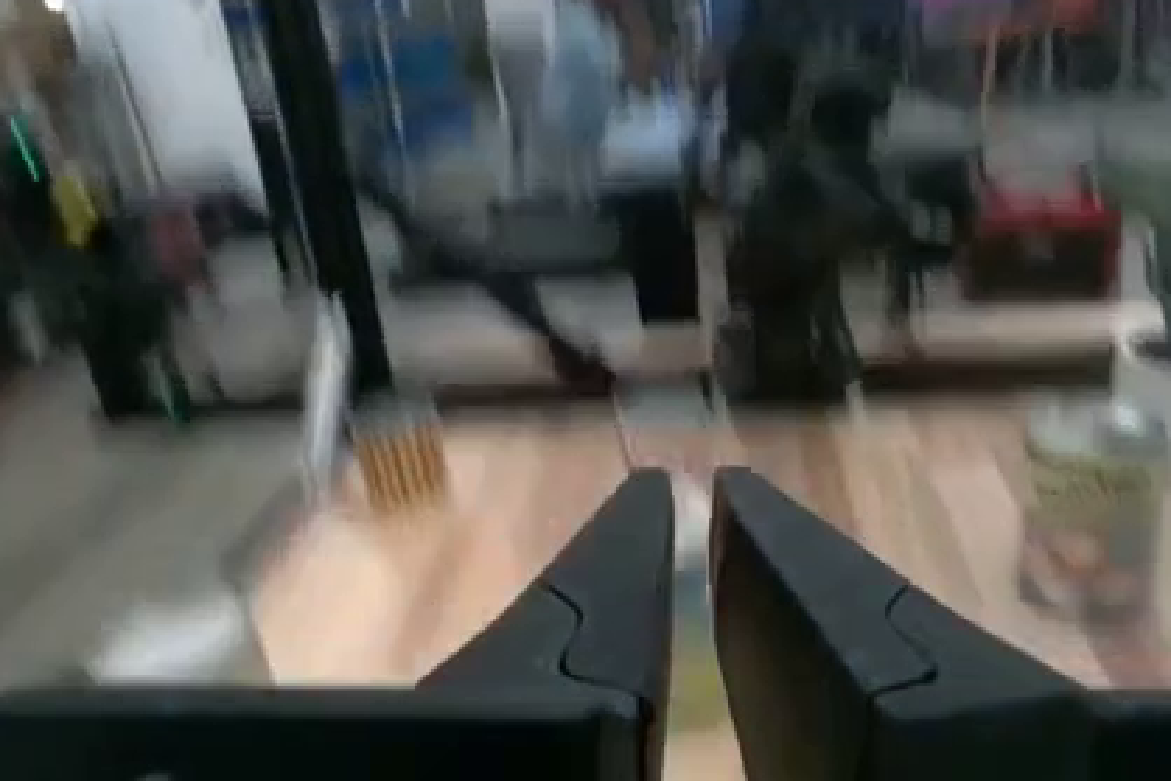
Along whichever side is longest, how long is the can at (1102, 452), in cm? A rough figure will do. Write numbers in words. twelve centimetres
